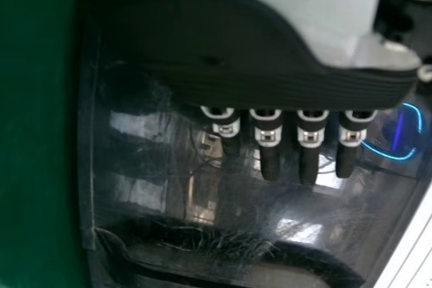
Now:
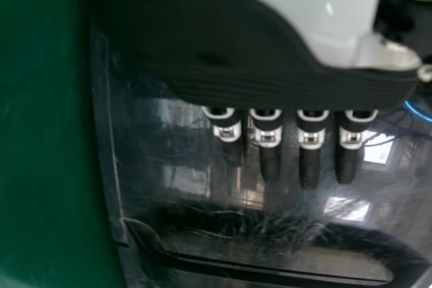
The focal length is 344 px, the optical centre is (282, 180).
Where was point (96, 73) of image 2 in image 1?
[83, 98]
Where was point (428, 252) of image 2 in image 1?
[362, 270]
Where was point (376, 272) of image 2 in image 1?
[316, 286]
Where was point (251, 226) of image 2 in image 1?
[209, 241]
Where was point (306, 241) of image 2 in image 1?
[256, 256]
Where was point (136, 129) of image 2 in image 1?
[114, 150]
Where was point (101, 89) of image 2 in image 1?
[85, 112]
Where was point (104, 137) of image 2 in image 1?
[84, 154]
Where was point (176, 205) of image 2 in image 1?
[143, 219]
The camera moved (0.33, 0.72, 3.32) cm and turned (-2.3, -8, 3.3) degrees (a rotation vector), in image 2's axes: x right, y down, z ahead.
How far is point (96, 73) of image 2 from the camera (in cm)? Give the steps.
In image 1: (83, 98)
Lens distortion: too large to triangulate
Depth by eye ≈ 16.6 cm
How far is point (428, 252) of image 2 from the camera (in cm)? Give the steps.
In image 1: (362, 270)
Lens distortion: too large to triangulate
Depth by eye ≈ 22.5 cm
